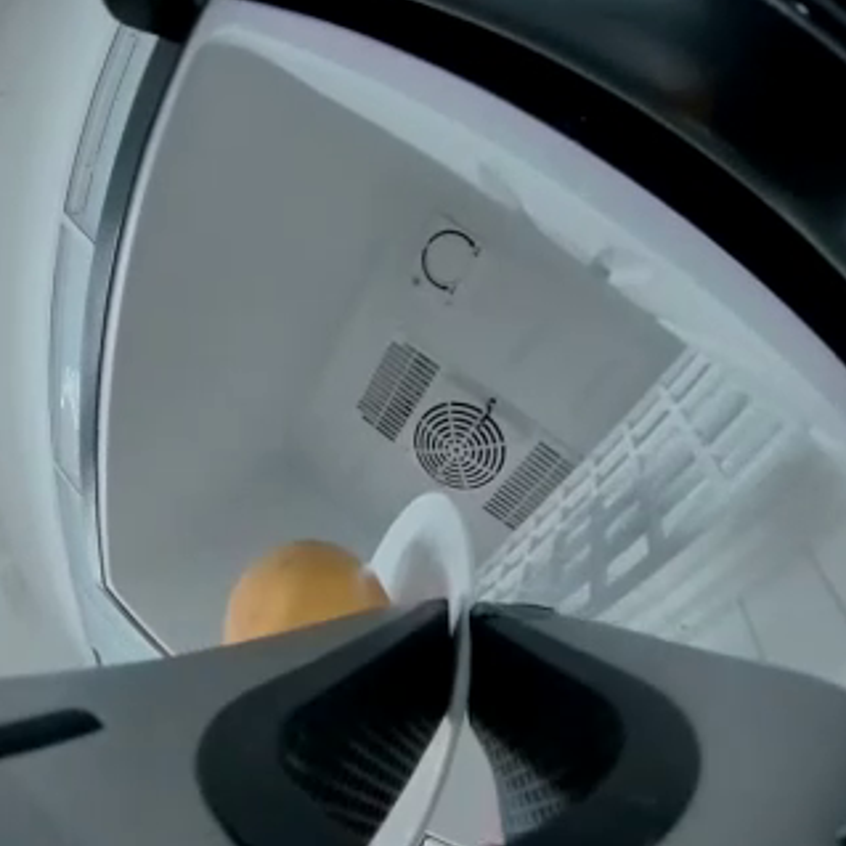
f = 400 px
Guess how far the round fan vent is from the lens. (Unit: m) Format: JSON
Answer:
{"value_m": 0.326}
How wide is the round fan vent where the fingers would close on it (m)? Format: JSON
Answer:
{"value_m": 0.077}
